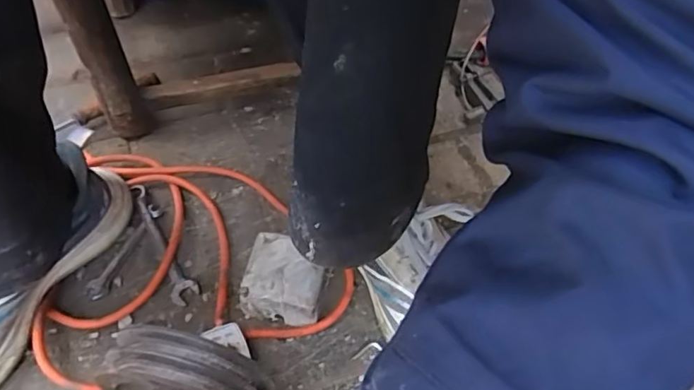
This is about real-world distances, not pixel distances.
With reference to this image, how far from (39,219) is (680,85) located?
372 millimetres

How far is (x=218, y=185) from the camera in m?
0.607

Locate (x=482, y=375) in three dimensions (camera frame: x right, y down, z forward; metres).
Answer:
(0.033, 0.045, 0.130)

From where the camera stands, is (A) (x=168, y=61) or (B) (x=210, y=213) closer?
(B) (x=210, y=213)

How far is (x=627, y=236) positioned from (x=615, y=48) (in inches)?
1.91

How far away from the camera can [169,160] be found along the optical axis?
0.641 metres

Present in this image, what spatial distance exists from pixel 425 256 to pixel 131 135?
0.401 metres

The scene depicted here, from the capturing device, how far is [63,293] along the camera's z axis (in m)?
0.516

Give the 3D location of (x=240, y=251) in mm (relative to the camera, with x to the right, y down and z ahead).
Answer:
(-111, 59, 556)

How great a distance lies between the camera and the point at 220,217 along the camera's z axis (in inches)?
22.50

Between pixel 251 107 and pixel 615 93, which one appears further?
pixel 251 107

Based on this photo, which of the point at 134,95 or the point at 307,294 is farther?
the point at 134,95

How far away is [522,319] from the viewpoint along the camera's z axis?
0.132 meters

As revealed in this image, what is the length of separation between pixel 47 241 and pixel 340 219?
7.96 inches

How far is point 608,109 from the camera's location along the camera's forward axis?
138 mm

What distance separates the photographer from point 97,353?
488mm

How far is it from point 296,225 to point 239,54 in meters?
0.487

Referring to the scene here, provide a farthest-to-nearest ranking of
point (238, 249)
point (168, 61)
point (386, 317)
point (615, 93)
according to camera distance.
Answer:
point (168, 61) > point (238, 249) > point (386, 317) > point (615, 93)

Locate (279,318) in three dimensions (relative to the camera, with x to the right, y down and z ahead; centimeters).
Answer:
(-6.3, 11.6, 49.8)

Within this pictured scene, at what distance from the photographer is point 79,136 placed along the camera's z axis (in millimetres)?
503

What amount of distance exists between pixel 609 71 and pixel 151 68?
0.740 metres

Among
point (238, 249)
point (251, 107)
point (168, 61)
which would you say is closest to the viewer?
point (238, 249)

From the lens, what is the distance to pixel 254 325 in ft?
1.638
